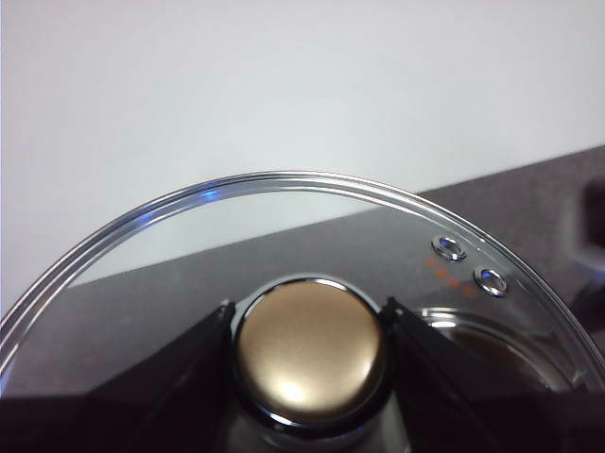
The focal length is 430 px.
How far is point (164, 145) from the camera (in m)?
0.740
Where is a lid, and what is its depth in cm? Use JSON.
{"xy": [290, 259], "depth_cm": 77.2}
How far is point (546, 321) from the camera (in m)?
0.173
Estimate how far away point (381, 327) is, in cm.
10.7
